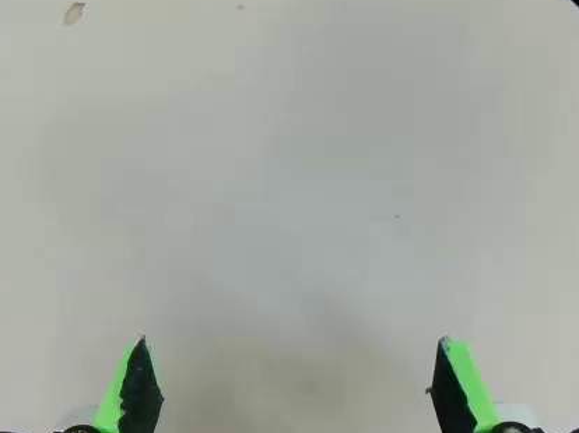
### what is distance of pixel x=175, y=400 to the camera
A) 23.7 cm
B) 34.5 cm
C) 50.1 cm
A

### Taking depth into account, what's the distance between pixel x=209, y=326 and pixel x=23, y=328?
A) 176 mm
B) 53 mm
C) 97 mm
C

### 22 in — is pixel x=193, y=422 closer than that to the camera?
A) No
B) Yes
B

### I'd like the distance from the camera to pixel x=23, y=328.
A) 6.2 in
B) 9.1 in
B

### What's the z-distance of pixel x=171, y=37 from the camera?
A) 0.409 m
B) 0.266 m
B

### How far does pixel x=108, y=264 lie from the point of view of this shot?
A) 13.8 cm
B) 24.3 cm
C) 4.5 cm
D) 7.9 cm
B

